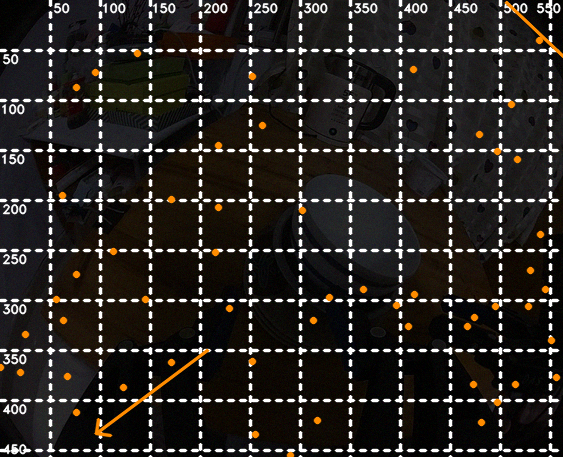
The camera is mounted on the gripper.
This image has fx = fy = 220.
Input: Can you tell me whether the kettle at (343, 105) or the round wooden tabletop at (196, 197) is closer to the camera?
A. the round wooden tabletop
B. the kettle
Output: A. the round wooden tabletop
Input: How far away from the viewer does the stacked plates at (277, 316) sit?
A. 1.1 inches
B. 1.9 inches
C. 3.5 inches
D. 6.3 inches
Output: D. 6.3 inches
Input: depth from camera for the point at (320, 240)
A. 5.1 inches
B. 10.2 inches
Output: A. 5.1 inches
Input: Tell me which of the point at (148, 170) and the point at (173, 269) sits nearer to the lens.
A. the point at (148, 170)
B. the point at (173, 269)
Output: B. the point at (173, 269)
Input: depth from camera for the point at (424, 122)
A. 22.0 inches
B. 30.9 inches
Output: A. 22.0 inches
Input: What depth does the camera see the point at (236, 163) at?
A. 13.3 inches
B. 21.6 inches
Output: A. 13.3 inches
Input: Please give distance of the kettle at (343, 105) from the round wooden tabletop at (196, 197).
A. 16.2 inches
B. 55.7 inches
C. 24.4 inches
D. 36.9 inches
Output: A. 16.2 inches
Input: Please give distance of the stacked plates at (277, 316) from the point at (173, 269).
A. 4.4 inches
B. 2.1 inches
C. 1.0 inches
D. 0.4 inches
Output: A. 4.4 inches
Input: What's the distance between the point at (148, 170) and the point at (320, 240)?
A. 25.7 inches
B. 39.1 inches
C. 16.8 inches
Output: C. 16.8 inches
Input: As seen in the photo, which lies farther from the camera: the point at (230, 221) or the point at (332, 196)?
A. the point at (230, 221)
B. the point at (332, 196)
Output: A. the point at (230, 221)
